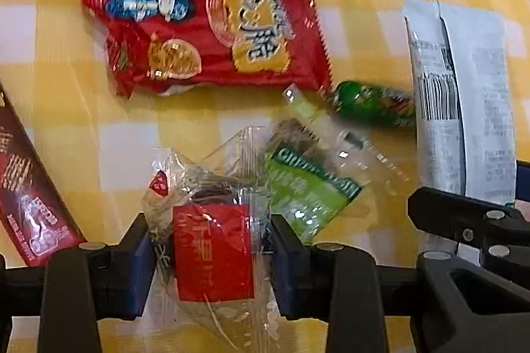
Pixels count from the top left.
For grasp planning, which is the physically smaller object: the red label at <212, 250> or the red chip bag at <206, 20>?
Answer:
the red label
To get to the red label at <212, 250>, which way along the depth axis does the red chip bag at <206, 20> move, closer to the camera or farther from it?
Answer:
closer
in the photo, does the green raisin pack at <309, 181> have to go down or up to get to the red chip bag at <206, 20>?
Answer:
up
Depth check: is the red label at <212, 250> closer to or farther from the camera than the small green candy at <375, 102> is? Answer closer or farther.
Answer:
closer
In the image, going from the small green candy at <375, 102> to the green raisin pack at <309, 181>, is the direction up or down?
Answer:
down
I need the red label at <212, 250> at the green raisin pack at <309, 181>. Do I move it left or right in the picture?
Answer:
right
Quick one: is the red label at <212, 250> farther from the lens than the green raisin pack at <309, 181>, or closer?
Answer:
closer
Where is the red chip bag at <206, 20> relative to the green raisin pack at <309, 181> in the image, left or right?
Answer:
left
